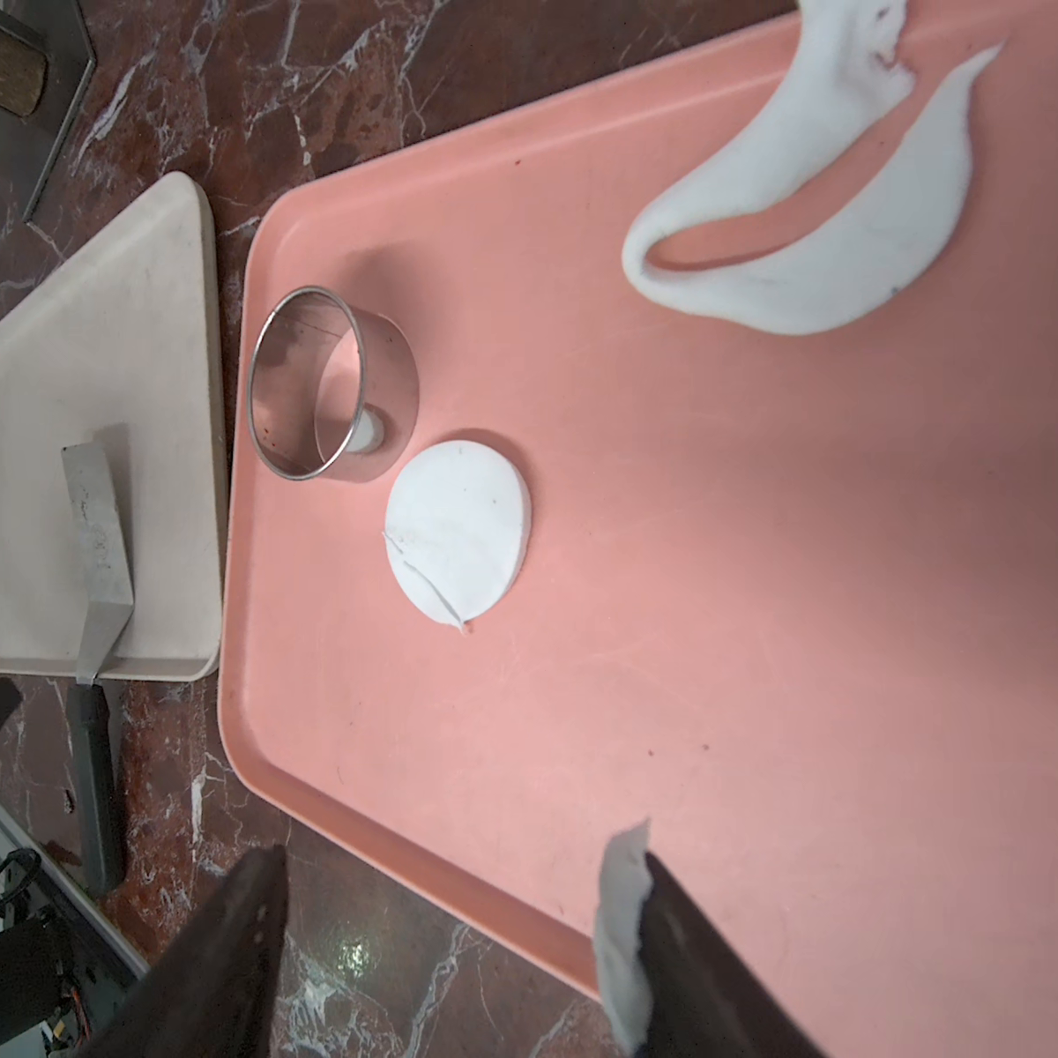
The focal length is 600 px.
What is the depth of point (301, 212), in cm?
28.4
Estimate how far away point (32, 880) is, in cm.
45.4
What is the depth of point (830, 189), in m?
0.163
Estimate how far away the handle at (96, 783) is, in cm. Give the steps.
True size ≈ 12.7 cm
Edge pixels: (86, 684), (107, 891)
Size in the image = √((107 − 86)² + (891 − 684)²) = 208 px
Distance from the camera = focal length × true size ÷ size in the image = 600 × 12.7 ÷ 208 = 36.6 cm
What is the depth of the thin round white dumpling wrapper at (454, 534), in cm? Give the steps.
True size ≈ 6.7 cm
Edge pixels: (434, 620), (476, 442)
Size in the image = √((476 − 434)² + (620 − 442)²) = 183 px
Distance from the camera = focal length × true size ÷ size in the image = 600 × 6.7 ÷ 183 = 22.0 cm
